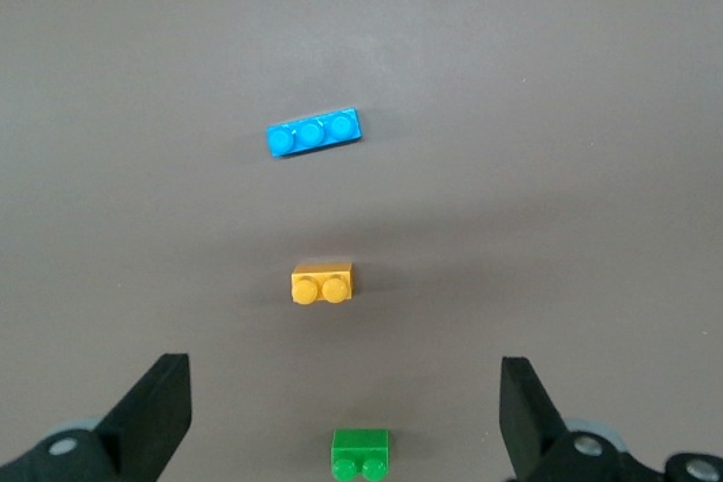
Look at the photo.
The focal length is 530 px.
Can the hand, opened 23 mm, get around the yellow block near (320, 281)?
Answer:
No.
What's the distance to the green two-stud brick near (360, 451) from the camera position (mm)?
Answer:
578 mm.
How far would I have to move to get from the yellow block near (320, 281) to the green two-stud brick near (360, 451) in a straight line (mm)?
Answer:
198 mm.
